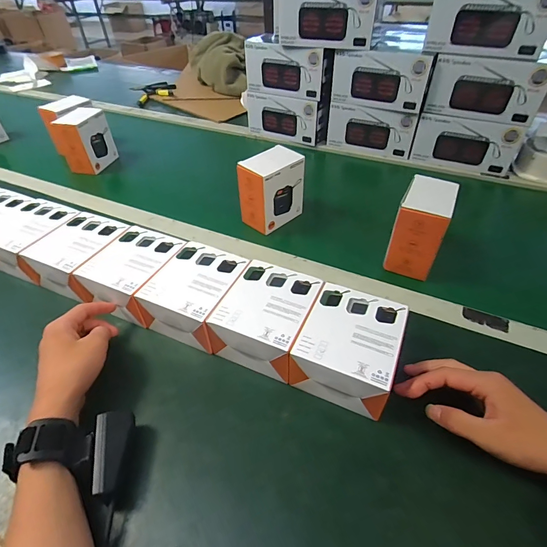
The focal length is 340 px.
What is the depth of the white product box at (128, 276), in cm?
45.9
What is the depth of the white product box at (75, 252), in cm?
48.9
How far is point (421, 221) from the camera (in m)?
0.46
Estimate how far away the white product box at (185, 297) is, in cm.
43.0
